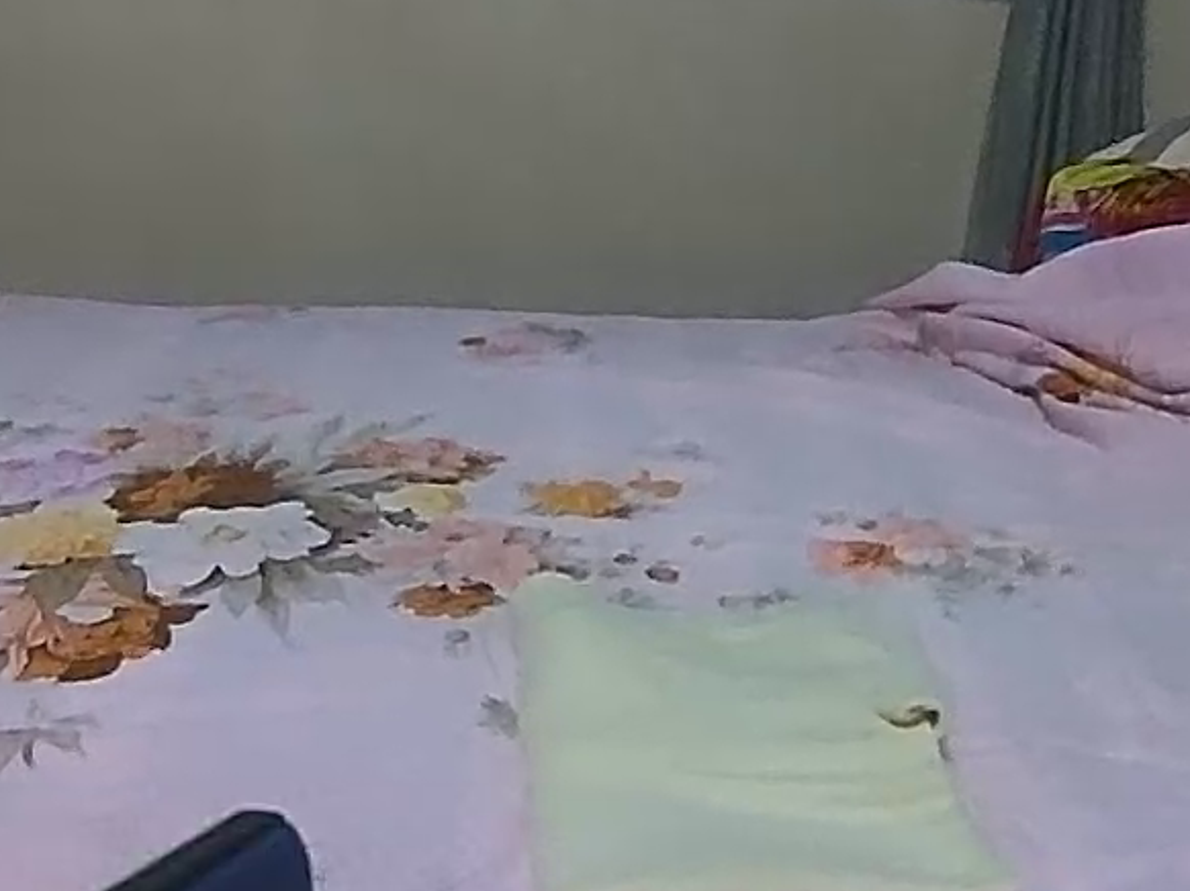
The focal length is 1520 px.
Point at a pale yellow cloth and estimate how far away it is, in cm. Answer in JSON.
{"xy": [761, 789], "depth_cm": 62.0}
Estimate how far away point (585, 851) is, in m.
0.561
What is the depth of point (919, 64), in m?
2.219
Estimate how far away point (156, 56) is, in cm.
195.8
